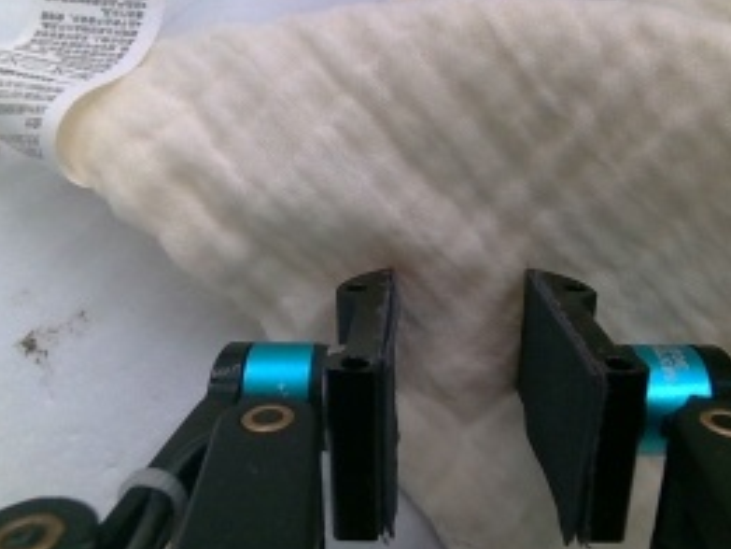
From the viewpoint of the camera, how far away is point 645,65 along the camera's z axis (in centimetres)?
8.6

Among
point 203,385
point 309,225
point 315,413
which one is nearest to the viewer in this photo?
point 315,413

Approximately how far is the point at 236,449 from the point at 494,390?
0.145 feet

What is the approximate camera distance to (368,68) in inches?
3.55

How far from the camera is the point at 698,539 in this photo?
0.061 meters

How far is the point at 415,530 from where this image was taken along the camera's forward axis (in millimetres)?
101

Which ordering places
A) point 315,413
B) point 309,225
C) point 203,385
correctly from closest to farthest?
point 315,413, point 309,225, point 203,385

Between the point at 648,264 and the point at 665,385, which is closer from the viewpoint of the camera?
the point at 665,385

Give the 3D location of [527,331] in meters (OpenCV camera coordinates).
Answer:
(0.025, 0.009, 0.090)

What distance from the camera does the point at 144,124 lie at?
9.2cm

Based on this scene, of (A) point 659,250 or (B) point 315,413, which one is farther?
(A) point 659,250

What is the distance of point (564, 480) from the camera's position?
2.96 inches

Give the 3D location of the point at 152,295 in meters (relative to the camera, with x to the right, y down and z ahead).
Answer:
(-0.041, 0.004, 0.121)

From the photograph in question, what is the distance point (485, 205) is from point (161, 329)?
0.066m

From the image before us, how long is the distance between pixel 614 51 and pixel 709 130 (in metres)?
0.019

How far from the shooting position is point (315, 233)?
3.55 inches

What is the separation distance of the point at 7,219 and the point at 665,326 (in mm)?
127

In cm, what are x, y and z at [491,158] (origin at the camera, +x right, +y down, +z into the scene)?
(2.0, -1.8, 9.4)

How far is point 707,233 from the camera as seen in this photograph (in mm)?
92

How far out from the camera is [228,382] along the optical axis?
0.076 metres

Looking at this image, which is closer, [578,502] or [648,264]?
[578,502]

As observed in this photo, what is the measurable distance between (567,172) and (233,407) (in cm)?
6.7

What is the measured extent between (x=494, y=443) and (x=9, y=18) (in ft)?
0.500
